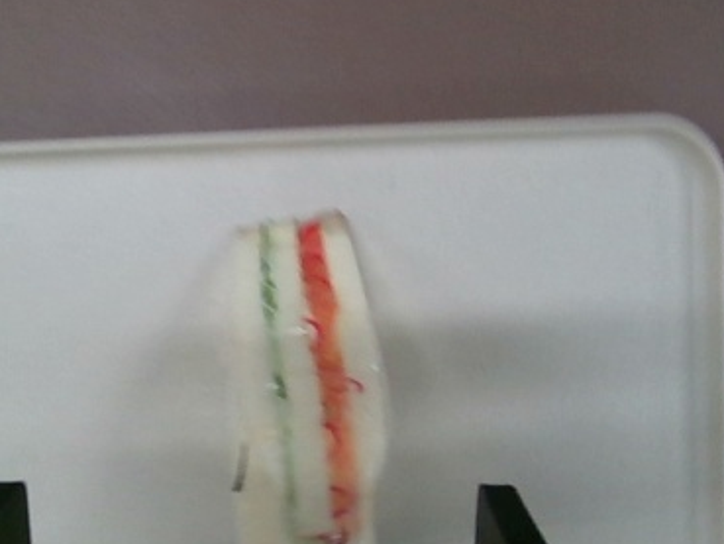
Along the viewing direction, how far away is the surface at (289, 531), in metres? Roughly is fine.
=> 0.32
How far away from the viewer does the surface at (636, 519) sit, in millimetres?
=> 354
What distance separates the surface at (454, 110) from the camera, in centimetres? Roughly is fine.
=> 33
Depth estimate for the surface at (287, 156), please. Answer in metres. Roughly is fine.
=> 0.32
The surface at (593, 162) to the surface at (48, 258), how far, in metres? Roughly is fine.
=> 0.24
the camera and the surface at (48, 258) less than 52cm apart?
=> Yep
